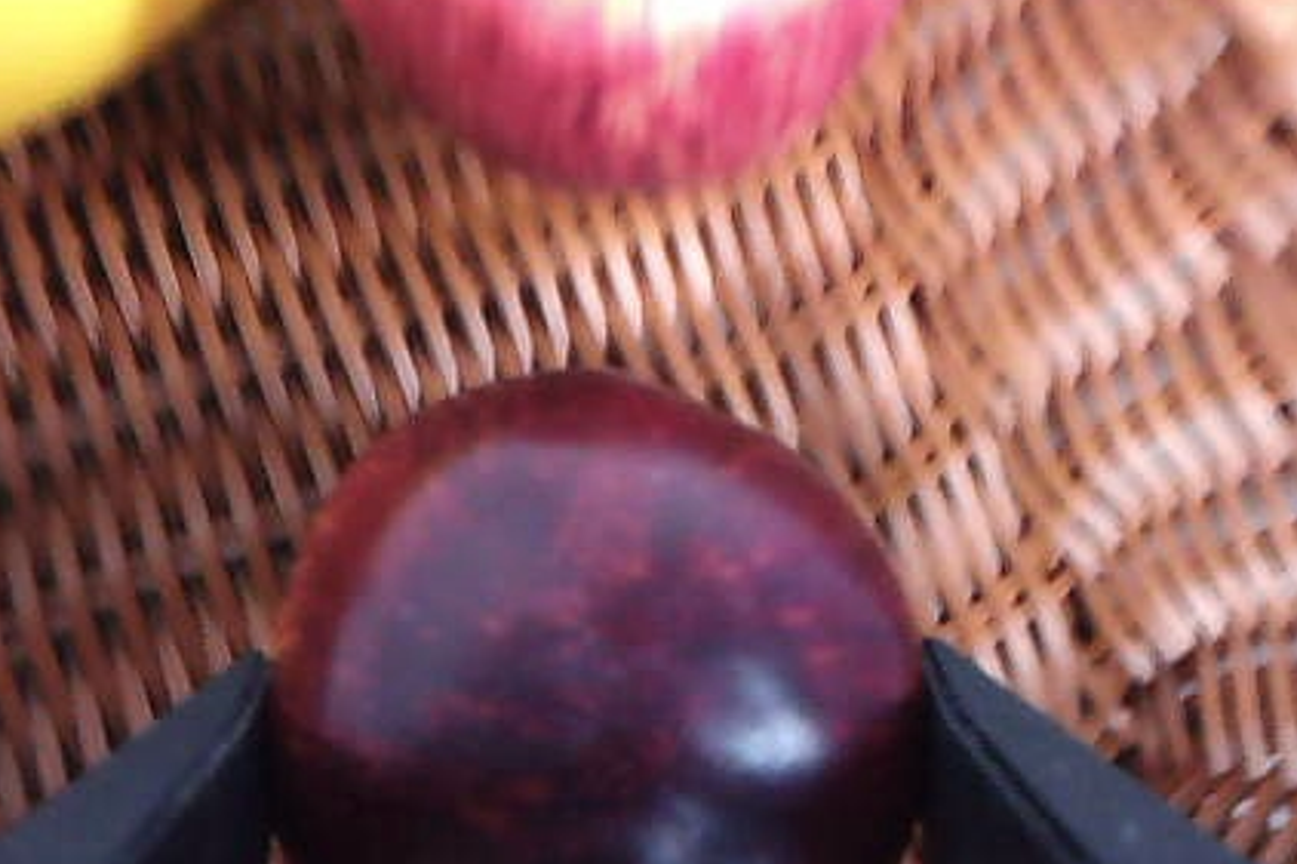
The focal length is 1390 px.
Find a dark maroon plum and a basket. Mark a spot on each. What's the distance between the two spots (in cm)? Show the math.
Dark maroon plum: pixel (600, 650), depth ≈ 10.1 cm
Basket: pixel (1126, 296), depth ≈ 16.7 cm
Gap in the image plane ≈ 6.9 cm
Depth gap = 16.7 - 10.1 = 6.6 cm
Total distance = √(gap in the image plane² + depth gap²) = √(6.9² + 6.6²) = 9.5 cm
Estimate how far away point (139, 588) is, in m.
0.172
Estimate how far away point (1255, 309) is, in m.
0.154
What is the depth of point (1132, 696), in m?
0.178
